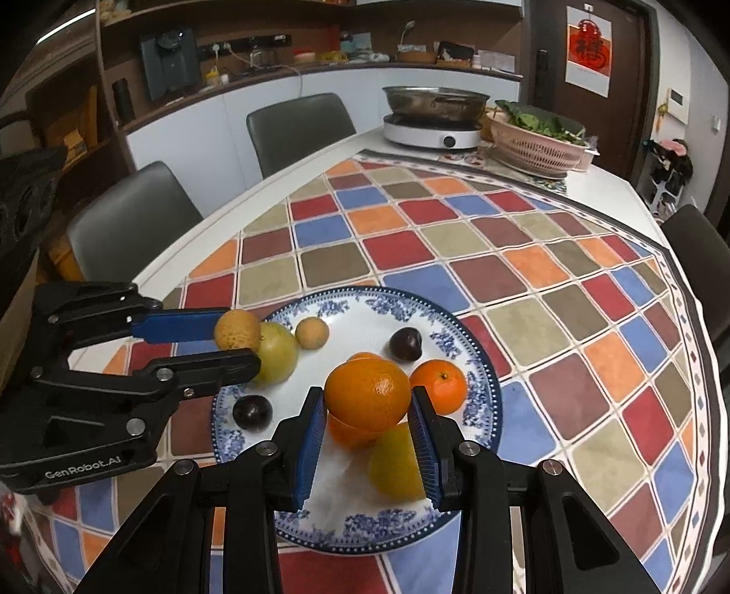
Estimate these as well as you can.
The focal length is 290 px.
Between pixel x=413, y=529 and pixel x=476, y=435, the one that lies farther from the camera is pixel x=476, y=435.
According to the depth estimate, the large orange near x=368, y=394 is 10.2cm from the camera.
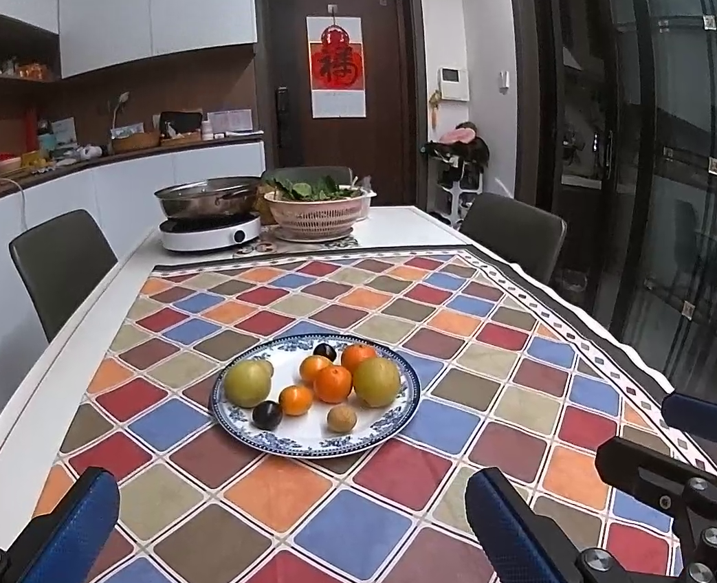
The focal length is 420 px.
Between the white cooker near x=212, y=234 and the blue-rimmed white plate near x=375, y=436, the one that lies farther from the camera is the white cooker.
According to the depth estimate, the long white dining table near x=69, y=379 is 44.4cm from the camera.
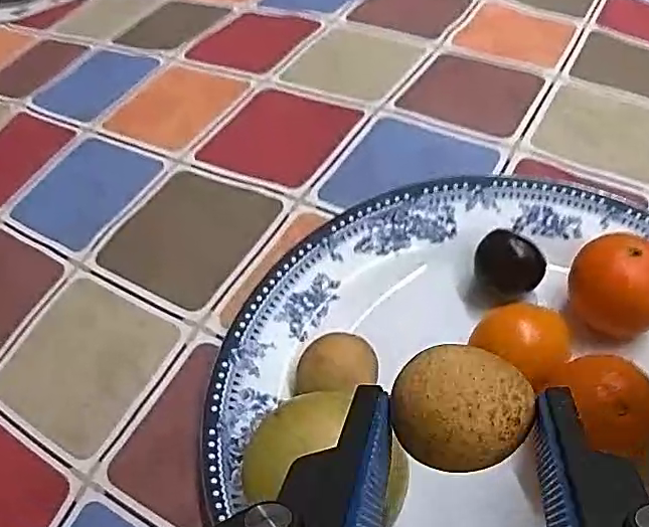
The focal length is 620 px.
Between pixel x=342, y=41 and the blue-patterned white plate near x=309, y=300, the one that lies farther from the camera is pixel x=342, y=41.
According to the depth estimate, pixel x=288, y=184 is 29.3cm from the camera.
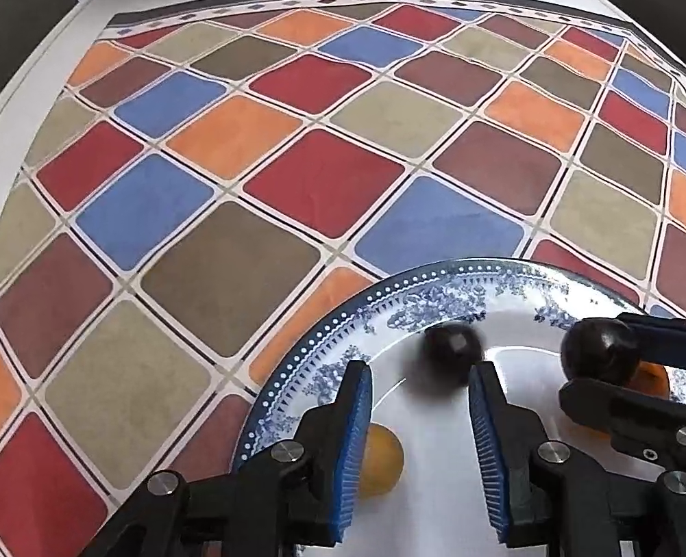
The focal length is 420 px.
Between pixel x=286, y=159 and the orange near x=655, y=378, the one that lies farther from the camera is pixel x=286, y=159.
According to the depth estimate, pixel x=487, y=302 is 17.6cm from the camera.
